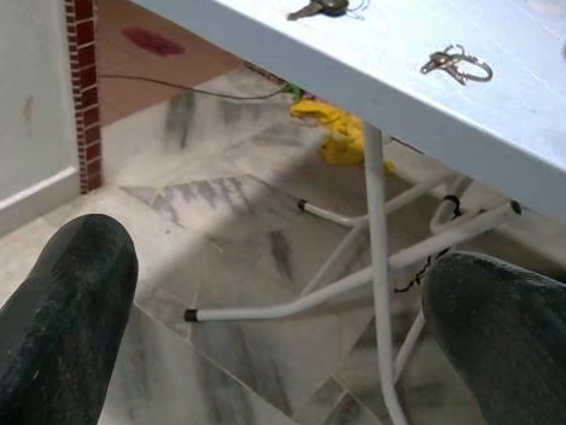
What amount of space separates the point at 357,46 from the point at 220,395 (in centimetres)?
70.3

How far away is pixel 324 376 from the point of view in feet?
3.21

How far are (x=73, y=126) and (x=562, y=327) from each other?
110.6cm

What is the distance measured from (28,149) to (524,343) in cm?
107.5

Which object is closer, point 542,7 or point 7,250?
point 542,7

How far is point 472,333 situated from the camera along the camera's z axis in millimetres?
89

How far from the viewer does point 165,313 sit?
3.241ft

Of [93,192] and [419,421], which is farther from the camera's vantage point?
[93,192]

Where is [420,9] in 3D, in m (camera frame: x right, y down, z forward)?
(0.144, -0.215, 0.536)

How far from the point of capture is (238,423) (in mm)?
874

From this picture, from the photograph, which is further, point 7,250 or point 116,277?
point 7,250

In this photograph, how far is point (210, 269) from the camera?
3.592 ft

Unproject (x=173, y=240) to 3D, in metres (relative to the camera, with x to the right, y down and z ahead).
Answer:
(-0.258, 0.067, 1.128)

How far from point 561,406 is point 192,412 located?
0.89 m

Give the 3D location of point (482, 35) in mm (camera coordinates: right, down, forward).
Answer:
(203, -181, 521)

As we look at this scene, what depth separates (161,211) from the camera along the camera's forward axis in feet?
3.89

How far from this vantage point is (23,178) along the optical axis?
100.4cm

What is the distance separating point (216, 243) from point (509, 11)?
763 millimetres

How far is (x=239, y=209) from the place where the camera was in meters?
1.26

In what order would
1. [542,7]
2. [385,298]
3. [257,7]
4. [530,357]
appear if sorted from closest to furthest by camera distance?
[530,357] < [257,7] < [542,7] < [385,298]

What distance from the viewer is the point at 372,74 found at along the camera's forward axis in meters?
0.40

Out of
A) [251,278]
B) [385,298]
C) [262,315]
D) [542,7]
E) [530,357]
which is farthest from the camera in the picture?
[251,278]

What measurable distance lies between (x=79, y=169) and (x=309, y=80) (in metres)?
0.85
